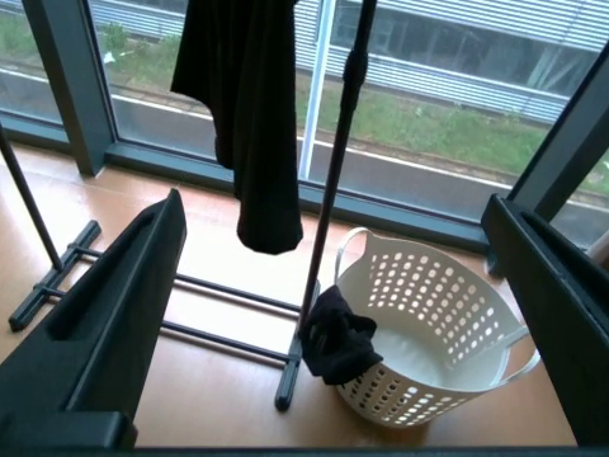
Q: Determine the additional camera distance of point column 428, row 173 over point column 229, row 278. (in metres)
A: 0.20 m
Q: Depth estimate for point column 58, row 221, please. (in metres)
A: 1.25 m
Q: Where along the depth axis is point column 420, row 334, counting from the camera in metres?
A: 1.15 m
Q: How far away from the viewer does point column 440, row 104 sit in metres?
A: 1.26 m
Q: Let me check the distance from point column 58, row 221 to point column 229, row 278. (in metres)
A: 0.56 m
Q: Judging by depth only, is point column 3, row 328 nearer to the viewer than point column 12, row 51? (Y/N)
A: Y
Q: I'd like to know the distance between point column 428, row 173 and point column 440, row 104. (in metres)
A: 0.25 m
